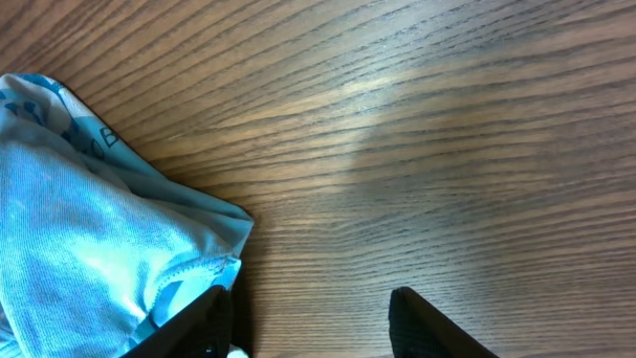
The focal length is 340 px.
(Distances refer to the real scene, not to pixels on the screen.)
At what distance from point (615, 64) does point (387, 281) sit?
5.79 inches

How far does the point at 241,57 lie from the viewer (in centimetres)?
18.6

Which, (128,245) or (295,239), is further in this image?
(295,239)

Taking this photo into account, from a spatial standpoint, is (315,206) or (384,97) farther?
(315,206)

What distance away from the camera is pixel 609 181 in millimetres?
155

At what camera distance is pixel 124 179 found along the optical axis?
0.220 meters

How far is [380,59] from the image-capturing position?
16.7cm

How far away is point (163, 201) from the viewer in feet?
0.708

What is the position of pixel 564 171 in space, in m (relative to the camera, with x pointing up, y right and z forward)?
(0.004, 0.114, 0.159)

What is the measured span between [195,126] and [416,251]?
15.0 cm

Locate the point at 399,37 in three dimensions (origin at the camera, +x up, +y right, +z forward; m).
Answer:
(0.068, 0.039, 0.162)

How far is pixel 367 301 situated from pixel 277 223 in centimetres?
7.3

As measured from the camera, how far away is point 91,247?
0.567 feet

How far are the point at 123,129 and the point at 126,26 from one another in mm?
64

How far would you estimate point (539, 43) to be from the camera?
148mm

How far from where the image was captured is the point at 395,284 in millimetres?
199

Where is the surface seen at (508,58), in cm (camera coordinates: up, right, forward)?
(5.4, 8.5, 15.3)

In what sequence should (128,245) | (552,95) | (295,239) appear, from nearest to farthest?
(552,95) < (128,245) < (295,239)

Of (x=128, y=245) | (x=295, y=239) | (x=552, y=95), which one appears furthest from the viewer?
(x=295, y=239)

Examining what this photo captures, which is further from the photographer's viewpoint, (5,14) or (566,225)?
(5,14)

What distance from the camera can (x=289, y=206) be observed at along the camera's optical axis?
20.4 cm

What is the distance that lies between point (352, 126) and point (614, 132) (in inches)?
4.53
